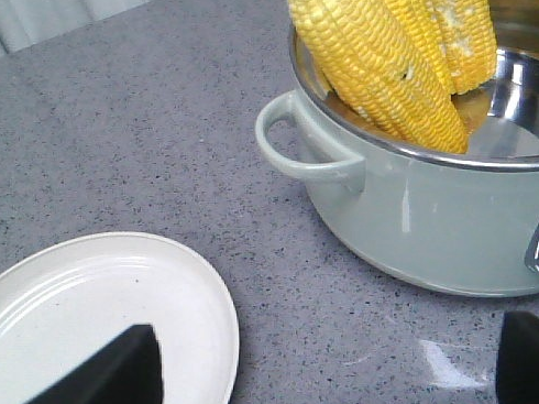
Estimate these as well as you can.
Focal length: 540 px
is the robot hand on the right or left of the corn in this shot?
Left
Does the gripper lie to the left of the white plate at (75, 294)? (yes/no)
No
On the screen, to get to the corn, which vertical direction does the white plate at (75, 294) need to take?
Up
